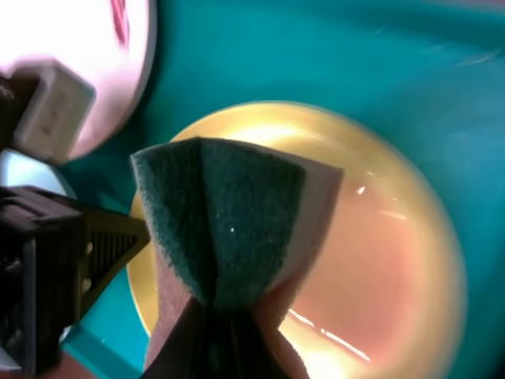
Q1. Where does the turquoise tray @ (435,72) sit laterally compared with the fingertips?
A1. Right by 10.7 centimetres.

Q2. In the approach direction, what's the distance between the fingertips and the turquoise tray @ (435,72)?
A2. 10.3 centimetres.

Q3. Per the end effector's camera, does it need to go up or down to point at the turquoise tray @ (435,72)?
A3. Up.

